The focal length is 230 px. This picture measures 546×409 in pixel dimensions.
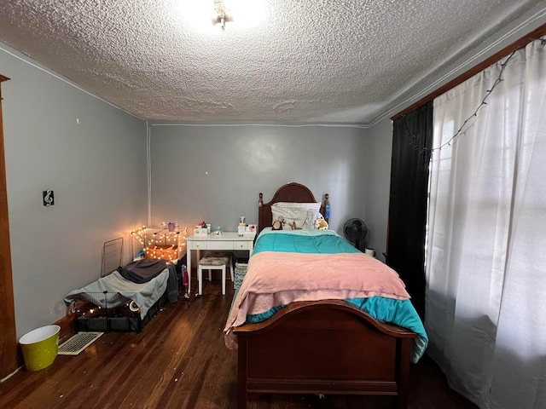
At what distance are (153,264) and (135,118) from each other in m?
2.02

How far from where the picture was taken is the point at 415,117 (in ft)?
7.10

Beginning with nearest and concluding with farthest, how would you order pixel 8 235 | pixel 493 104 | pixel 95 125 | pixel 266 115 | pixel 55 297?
pixel 493 104
pixel 8 235
pixel 55 297
pixel 95 125
pixel 266 115

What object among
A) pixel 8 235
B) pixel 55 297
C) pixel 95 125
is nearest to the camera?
pixel 8 235

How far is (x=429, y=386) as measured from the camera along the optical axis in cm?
163

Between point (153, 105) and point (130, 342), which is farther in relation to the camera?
point (153, 105)

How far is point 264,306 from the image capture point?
140 cm

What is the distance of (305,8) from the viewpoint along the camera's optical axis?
1.25 metres

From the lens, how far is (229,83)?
2.15m

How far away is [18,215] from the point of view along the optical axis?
5.66 feet

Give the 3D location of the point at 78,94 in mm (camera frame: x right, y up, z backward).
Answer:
(-1915, 1090, -2240)

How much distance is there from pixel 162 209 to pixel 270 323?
280 cm

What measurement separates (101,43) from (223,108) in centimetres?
141

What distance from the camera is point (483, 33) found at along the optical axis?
4.80 ft

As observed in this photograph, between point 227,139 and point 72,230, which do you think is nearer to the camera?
point 72,230

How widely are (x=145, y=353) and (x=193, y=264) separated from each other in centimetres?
164

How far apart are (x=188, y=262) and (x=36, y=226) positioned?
4.98ft

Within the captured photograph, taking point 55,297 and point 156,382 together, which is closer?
point 156,382

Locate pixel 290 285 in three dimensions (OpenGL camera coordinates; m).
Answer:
(0.11, -0.51, -1.41)

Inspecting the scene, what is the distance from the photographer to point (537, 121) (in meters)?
1.16

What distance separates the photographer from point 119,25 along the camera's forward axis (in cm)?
139

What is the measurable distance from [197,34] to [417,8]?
1.30 metres

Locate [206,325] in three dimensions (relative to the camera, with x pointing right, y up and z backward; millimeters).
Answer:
(-671, -1234, -2305)
